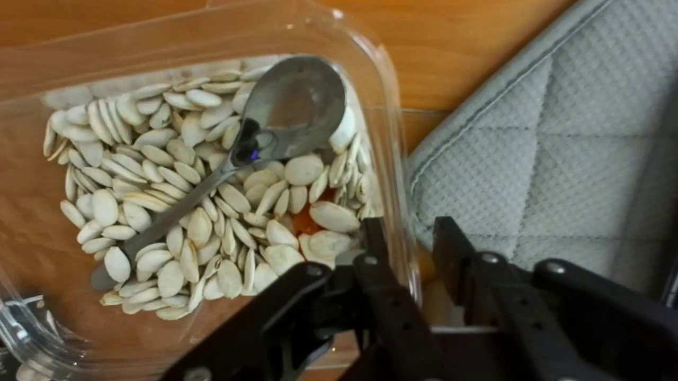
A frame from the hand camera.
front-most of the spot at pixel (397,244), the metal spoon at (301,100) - the metal spoon at (301,100)
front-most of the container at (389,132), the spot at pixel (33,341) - the container at (389,132)
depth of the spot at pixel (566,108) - 0.16 m
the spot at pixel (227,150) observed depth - 0.17 m
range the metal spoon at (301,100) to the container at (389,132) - 0.04 m
